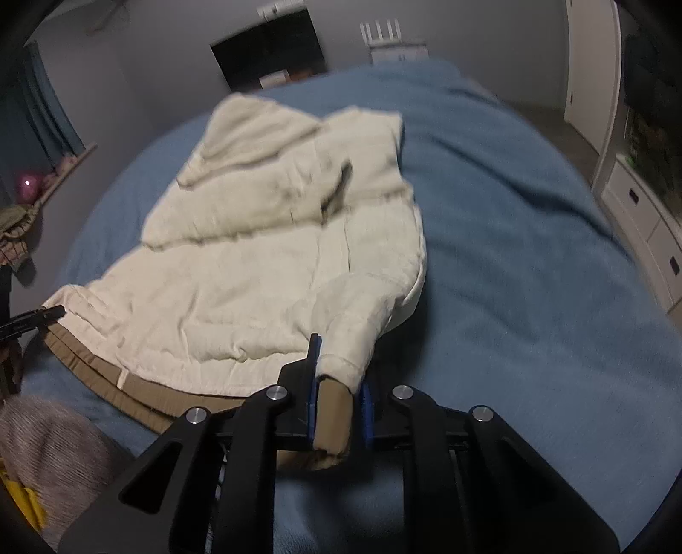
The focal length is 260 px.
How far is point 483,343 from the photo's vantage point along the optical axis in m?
0.212

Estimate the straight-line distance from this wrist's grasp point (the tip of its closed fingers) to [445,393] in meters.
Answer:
0.126

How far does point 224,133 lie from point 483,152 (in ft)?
1.644

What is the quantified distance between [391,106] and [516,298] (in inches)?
19.45

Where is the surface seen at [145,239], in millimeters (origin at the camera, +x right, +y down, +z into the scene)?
(-407, -82, 435)

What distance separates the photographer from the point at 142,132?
5.414 feet

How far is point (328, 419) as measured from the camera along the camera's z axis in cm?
7.5

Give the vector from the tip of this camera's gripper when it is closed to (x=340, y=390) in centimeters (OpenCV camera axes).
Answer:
(-0.1, 0.1, -4.8)

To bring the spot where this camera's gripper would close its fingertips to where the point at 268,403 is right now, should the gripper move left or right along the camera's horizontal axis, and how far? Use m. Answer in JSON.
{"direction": "left", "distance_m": 0.022}

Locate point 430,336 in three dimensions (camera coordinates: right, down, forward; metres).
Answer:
(0.083, 0.053, 0.229)

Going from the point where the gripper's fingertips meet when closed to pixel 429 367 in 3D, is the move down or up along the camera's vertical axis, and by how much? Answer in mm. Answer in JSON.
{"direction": "down", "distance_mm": 41}

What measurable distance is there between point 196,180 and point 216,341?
40.3cm

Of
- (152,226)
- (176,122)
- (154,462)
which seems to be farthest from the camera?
(176,122)

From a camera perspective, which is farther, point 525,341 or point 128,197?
point 128,197

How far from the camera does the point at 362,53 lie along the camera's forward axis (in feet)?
4.194

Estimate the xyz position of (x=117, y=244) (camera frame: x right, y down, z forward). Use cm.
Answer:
(-63.0, -9.7, 54.1)

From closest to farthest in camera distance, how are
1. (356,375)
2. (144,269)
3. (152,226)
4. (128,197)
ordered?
(356,375) < (144,269) < (152,226) < (128,197)

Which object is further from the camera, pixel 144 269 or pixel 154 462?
pixel 144 269

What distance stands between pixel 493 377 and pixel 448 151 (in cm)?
34.5

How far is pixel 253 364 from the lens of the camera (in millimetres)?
189

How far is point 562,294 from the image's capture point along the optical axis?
0.683ft

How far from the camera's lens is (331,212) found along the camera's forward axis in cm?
33.5

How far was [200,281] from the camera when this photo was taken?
305mm

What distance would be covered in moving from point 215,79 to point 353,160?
2.049 meters

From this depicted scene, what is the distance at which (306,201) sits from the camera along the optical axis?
0.334 m

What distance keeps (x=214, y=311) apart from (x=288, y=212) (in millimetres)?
166

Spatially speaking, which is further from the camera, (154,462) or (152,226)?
(152,226)
